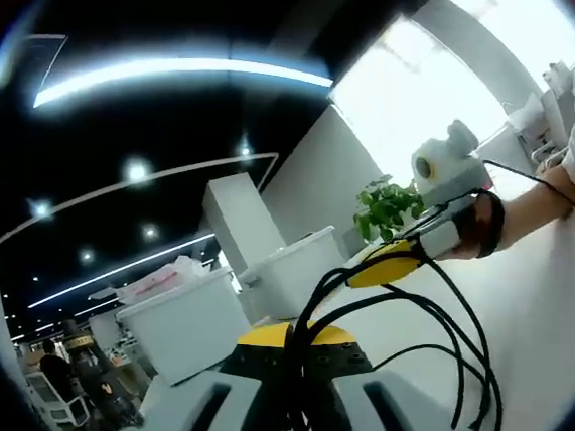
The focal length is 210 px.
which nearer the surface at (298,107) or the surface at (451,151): The surface at (451,151)
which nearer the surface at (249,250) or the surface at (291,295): The surface at (291,295)
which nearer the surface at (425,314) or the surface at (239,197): The surface at (425,314)
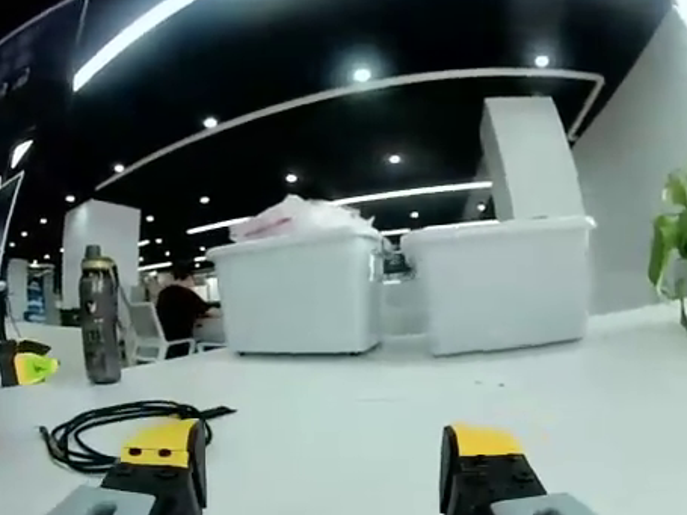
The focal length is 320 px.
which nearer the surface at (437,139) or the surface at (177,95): The surface at (177,95)
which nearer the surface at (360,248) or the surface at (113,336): The surface at (113,336)
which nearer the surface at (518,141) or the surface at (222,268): The surface at (222,268)
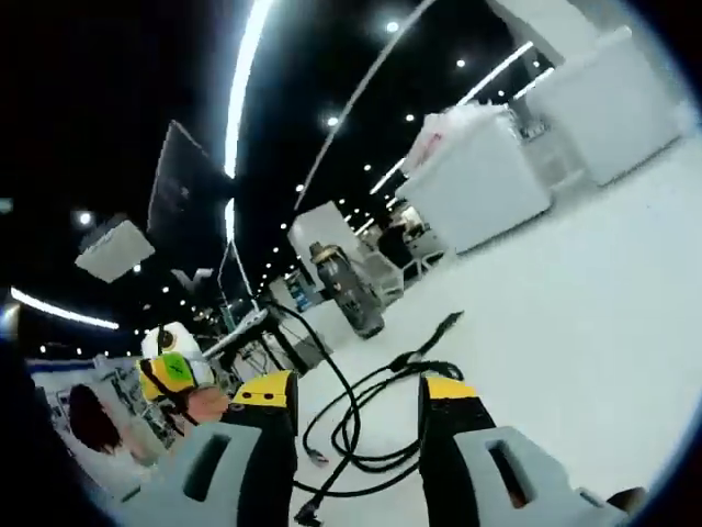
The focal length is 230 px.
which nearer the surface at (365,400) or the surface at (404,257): The surface at (365,400)
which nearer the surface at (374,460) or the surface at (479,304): The surface at (374,460)
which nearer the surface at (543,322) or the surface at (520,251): The surface at (543,322)
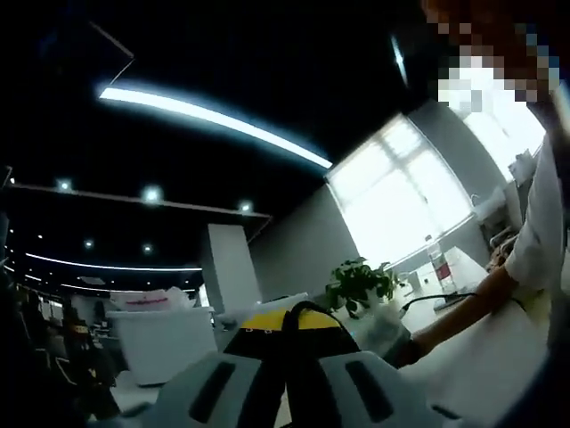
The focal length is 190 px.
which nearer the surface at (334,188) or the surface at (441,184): The surface at (441,184)
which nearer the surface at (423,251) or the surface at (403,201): The surface at (423,251)
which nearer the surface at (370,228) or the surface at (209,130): The surface at (209,130)
